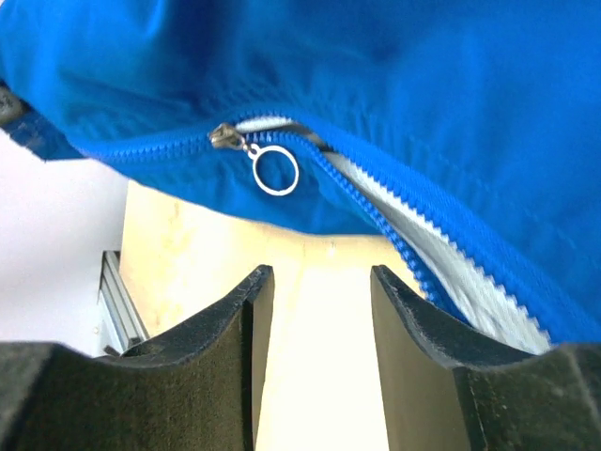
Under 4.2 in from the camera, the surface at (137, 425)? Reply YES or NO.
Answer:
YES
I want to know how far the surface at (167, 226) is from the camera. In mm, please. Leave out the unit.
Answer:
429
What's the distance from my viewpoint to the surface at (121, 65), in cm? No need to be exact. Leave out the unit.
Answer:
14
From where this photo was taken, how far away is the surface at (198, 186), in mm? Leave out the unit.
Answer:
186
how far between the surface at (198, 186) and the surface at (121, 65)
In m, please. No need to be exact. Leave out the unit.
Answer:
0.06
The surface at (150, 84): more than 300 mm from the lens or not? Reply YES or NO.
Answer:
NO
